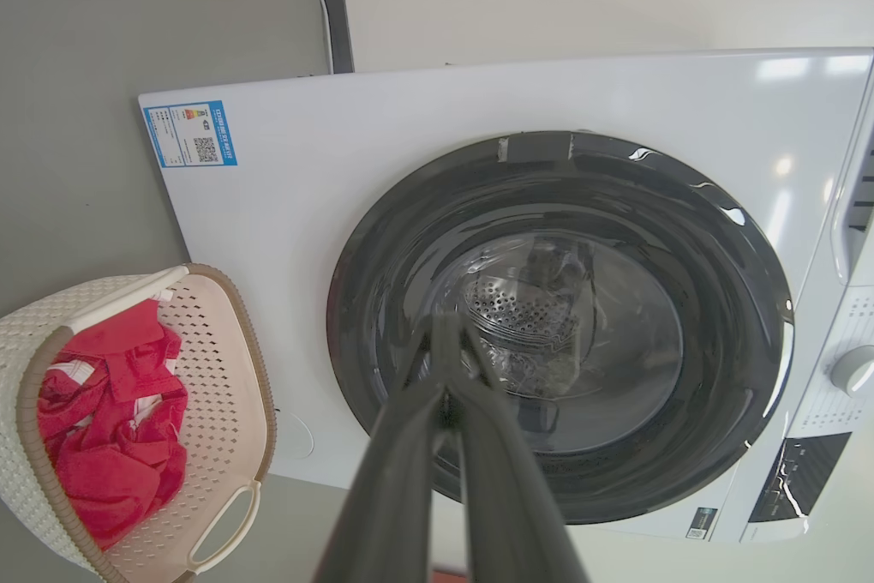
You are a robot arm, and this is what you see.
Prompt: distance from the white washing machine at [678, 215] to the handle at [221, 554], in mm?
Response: approx. 561 millimeters

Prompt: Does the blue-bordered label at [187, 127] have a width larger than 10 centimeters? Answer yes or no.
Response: no

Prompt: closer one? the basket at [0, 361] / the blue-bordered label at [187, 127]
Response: the basket

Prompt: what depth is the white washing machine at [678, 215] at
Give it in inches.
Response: approx. 14.3 inches

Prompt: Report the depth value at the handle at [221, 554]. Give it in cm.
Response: approx. 43.7 centimeters

